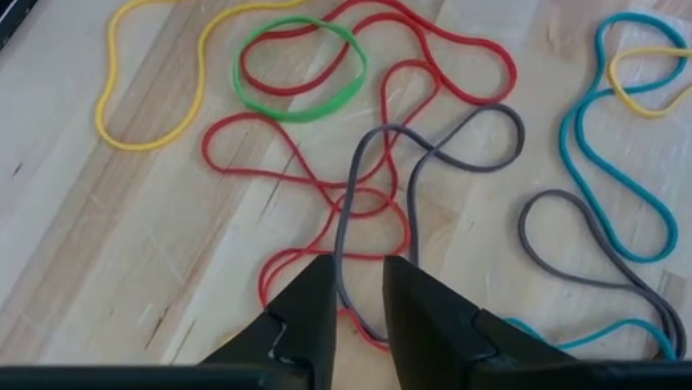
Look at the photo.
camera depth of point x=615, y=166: 19.9cm
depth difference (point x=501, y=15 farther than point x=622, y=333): 4.1cm
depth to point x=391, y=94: 20.3cm
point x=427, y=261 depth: 18.2cm
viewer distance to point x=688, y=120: 20.7cm
